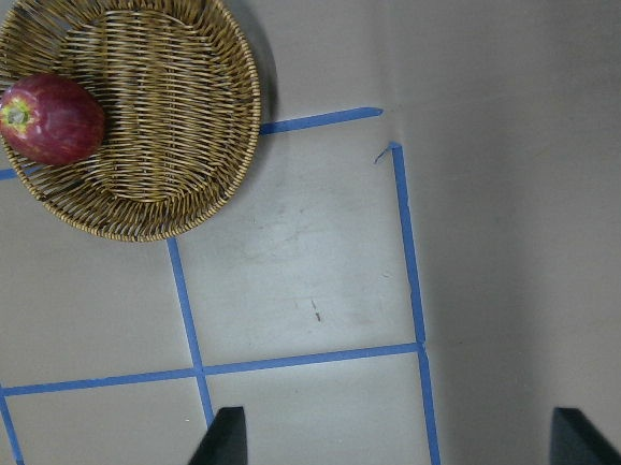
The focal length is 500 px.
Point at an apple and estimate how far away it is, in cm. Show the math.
Location: (51, 118)
Endpoints: (52, 74), (52, 164)
Apparent size = 164 - 74 = 90 px
Physical size ≈ 7.7 cm
Distance from the camera = focal length * physical size / apparent size = 500 * 7.7 / 90 = 42.8 cm
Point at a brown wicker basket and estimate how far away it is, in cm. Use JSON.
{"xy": [168, 67], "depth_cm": 46.9}
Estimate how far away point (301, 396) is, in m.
0.529
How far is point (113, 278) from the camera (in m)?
0.519
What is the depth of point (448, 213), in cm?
48.1
